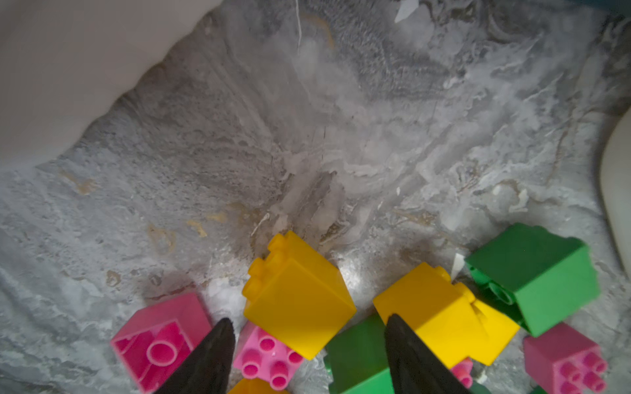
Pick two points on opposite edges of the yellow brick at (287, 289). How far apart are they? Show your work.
Real span ≈ 4.9 cm
Opposite edges: (253, 261), (338, 331)
Span in the image = √((338 − 253)² + (331 − 261)²) = 110 px
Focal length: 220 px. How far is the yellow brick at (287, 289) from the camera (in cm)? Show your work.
Depth = focal length × real span / span in the image = 220 × 4.9 / 110 = 9.8 cm
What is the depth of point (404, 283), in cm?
12.8
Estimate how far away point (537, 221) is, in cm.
13.3
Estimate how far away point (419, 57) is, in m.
0.105
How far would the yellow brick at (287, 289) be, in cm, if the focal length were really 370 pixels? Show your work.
Depth = focal length × real span / span in the image = 370 × 4.9 / 110 = 16.5 cm
